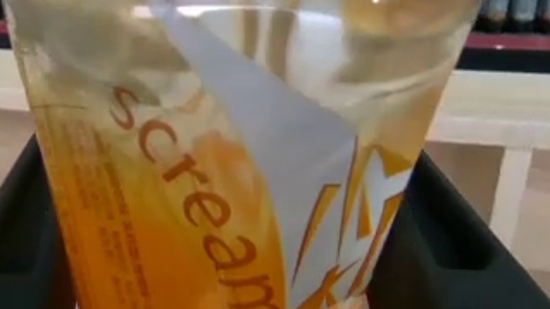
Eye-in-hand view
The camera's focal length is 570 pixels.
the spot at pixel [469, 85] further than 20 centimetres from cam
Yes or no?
Yes.

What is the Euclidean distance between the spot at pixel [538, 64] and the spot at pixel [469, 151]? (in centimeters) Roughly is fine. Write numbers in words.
One hundred fifty-four centimetres.

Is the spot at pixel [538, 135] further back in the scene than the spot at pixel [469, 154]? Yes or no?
No.

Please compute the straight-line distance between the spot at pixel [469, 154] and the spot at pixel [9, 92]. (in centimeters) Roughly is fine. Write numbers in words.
Thirty-seven centimetres.

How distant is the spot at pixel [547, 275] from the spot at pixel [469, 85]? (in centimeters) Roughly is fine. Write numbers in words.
Eighteen centimetres.

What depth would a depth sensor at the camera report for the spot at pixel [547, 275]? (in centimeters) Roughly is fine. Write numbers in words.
Fifty-two centimetres.

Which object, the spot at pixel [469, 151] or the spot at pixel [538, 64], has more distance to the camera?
The spot at pixel [538, 64].

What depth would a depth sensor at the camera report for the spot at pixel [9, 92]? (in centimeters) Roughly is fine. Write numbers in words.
Forty-one centimetres.

